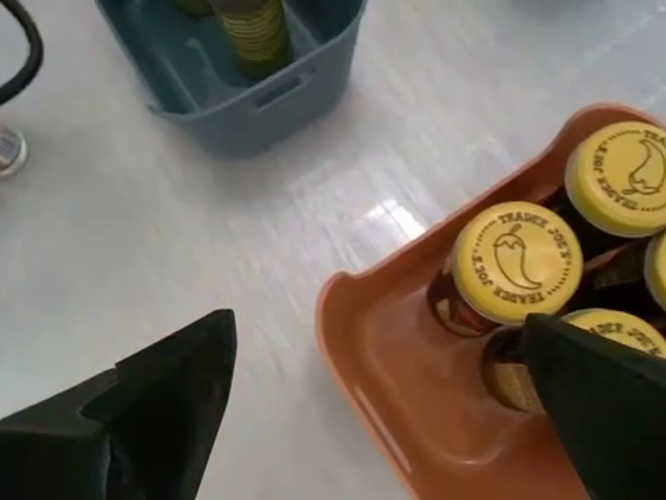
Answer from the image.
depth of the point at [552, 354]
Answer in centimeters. 9.3 cm, roughly.
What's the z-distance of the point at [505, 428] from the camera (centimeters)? The depth is 26.6 cm.
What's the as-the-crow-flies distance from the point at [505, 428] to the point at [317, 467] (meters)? Somewhere around 0.116 m.
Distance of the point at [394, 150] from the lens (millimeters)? The camera is 320 mm from the point at [394, 150].
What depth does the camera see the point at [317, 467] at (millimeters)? That's 271 mm.
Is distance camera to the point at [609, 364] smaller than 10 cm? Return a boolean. True
